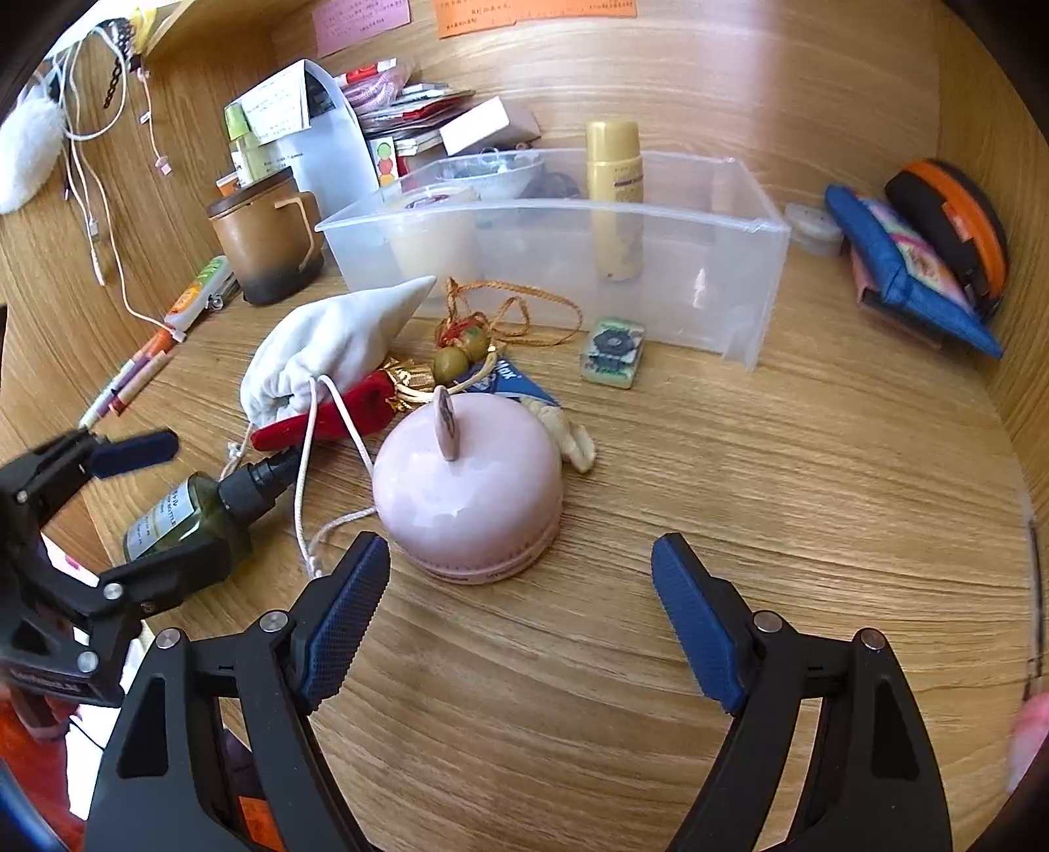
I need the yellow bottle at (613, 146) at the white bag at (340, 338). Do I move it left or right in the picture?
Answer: Left.
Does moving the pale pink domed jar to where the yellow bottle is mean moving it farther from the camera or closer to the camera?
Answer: Farther.
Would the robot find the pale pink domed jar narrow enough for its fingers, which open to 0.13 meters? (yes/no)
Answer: Yes.
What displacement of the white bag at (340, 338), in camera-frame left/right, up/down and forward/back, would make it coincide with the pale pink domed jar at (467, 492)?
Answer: 0.060 meters right, 0.055 meters down, 0.046 meters back.
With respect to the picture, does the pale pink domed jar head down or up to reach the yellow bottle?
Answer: Up.
